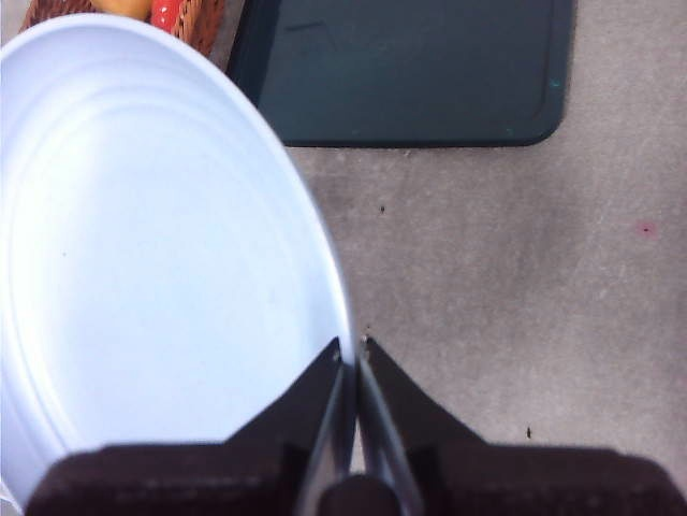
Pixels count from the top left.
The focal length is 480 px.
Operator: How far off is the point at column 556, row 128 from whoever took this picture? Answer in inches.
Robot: 12.3 in
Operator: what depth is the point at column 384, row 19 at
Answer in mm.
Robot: 381 mm
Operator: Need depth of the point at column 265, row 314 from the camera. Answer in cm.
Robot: 15.4 cm
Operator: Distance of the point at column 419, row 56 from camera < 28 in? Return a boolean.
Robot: true
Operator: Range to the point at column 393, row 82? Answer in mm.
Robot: 362 mm
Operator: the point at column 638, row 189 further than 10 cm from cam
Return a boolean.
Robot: true
